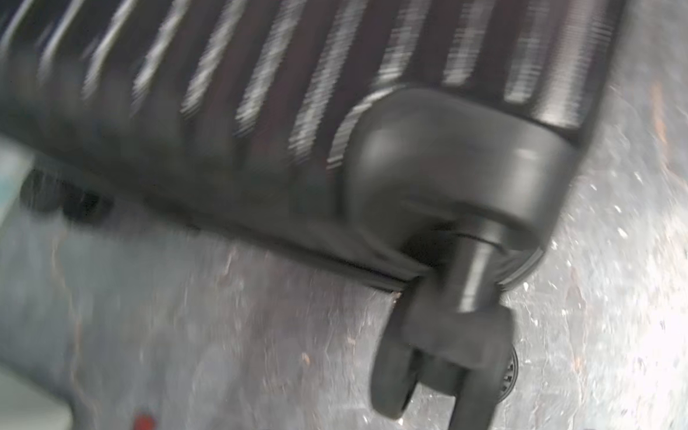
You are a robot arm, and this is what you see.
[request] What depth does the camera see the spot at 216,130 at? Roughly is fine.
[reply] 6 in
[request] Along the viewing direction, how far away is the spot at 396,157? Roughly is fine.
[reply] 5 in
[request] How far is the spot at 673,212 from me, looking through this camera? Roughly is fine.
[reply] 11 in
